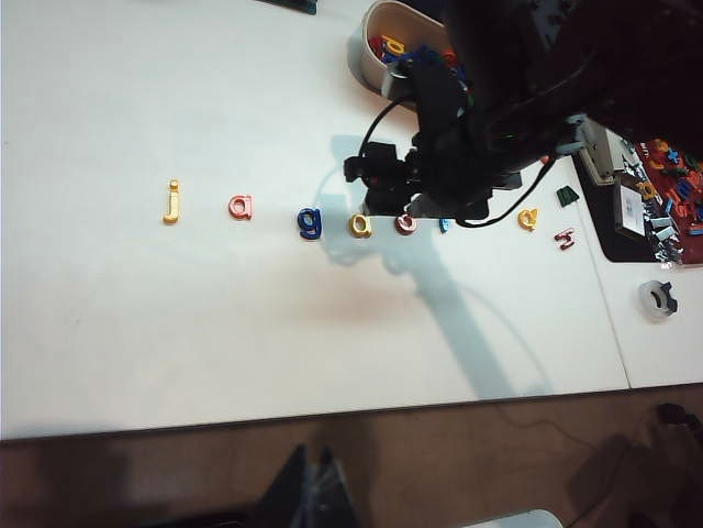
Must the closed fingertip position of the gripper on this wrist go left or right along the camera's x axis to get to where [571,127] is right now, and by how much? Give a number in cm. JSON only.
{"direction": "right", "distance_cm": 12.3}

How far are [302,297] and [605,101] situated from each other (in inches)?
12.08

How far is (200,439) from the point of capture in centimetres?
97.4

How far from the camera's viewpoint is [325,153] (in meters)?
0.54

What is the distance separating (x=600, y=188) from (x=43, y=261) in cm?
65.9

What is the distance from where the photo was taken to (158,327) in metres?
0.41

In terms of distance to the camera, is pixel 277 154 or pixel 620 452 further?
pixel 620 452

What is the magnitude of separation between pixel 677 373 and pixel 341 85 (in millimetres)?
544

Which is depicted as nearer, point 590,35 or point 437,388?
point 590,35

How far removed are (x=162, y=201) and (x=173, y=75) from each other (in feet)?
0.47

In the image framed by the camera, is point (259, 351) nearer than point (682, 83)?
No

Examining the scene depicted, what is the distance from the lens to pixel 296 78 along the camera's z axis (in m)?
0.56

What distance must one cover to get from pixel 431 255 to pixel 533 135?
26.5 cm

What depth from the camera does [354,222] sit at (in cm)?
51.6

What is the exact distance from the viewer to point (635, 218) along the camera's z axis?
0.67 metres

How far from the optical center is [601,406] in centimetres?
149.4

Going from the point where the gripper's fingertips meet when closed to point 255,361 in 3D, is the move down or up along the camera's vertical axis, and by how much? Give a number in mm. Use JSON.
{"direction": "down", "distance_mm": 45}

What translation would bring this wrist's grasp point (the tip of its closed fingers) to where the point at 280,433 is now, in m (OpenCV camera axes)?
(-0.157, 0.312, 0.943)

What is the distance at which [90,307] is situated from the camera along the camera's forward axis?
0.40 metres

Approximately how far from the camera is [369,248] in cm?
51.7

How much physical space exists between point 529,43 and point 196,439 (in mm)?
928

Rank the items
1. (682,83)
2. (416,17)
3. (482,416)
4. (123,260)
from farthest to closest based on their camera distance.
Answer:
(482,416), (416,17), (123,260), (682,83)

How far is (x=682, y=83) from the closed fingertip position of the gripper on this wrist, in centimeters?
21.9

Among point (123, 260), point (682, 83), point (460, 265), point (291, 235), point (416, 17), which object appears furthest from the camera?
point (416, 17)

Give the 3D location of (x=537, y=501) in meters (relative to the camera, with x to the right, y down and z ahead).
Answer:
(0.463, 0.617, 1.314)

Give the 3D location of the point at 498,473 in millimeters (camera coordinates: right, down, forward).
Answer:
(356, 540, 1300)

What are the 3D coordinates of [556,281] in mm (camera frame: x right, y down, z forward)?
(235, 19, 601)
